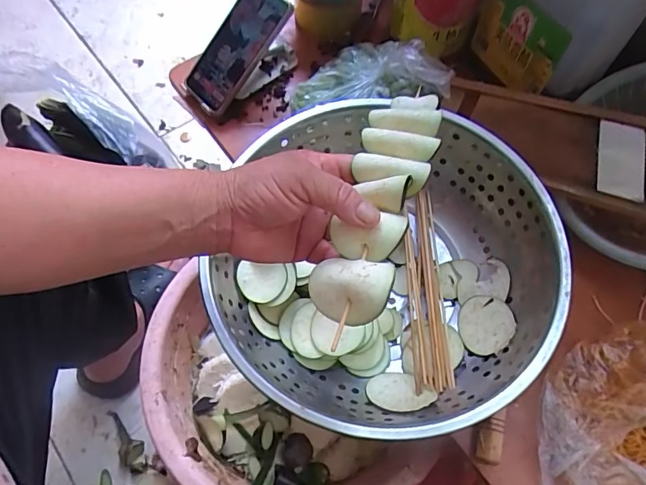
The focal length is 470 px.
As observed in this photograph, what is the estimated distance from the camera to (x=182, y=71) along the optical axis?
0.616m

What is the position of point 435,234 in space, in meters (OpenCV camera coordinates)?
(0.129, -0.009, 0.535)

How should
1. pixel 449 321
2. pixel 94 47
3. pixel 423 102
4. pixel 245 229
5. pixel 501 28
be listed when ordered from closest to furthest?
pixel 245 229 → pixel 423 102 → pixel 449 321 → pixel 501 28 → pixel 94 47

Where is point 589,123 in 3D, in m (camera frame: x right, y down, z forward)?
(0.284, -0.126, 0.495)

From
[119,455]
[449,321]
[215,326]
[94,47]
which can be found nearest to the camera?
[215,326]

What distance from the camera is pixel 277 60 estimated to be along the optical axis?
658 mm

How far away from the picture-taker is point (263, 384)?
0.386m

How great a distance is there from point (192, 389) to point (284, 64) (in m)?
0.472

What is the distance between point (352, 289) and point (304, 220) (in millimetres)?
76

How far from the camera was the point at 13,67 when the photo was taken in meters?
0.590

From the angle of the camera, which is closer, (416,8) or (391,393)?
(391,393)

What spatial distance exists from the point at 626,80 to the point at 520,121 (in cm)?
11.9

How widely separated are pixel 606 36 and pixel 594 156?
0.402 feet

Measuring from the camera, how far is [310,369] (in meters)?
0.468

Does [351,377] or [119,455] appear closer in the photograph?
[351,377]

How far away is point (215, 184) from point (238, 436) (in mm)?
415

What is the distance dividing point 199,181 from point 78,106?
47.7 cm

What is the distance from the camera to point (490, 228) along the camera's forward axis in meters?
0.515

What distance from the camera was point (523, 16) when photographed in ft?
1.737

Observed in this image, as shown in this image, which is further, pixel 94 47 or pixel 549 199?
pixel 94 47

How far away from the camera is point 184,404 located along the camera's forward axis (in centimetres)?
61.5

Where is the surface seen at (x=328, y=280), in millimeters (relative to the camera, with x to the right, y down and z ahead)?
(4, 25, 311)

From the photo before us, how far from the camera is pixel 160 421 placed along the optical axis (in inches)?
21.40
